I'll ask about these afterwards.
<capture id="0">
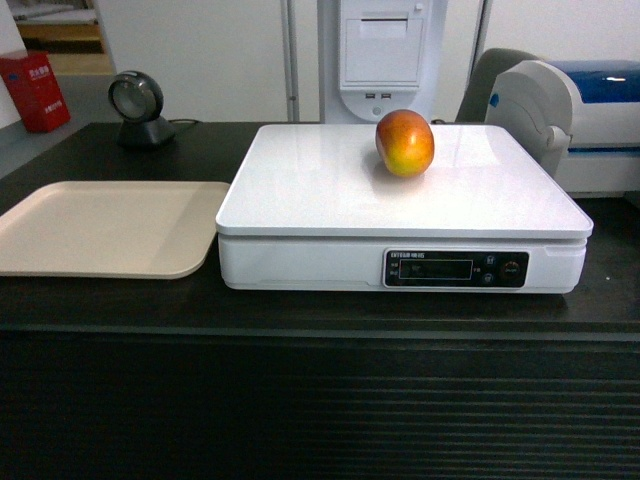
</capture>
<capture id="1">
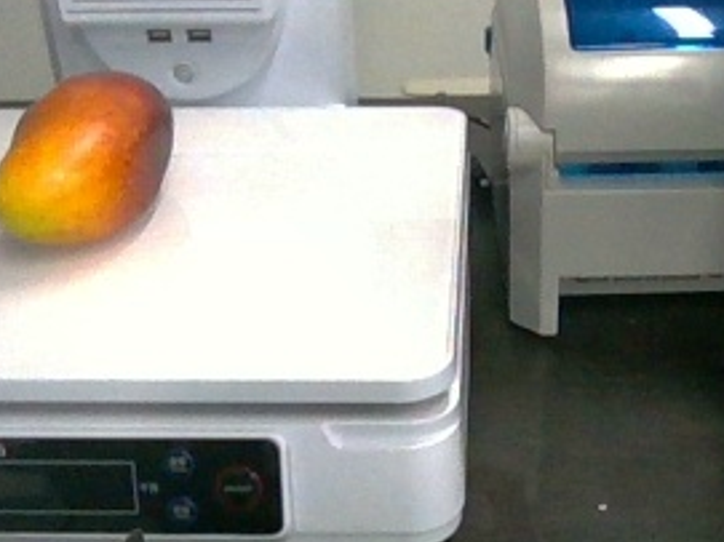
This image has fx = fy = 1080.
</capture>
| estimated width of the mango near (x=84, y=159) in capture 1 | 6.2 cm |
